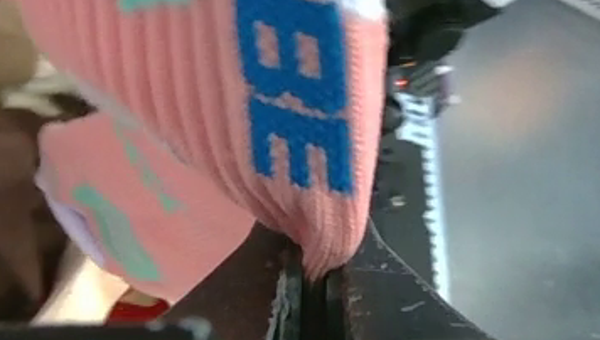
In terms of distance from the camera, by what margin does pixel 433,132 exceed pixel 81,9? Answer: 0.541 m
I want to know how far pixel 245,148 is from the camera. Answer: 0.093 m
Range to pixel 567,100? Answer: 0.780 m
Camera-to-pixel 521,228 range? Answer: 0.667 m
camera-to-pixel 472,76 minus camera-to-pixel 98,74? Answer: 0.593 m
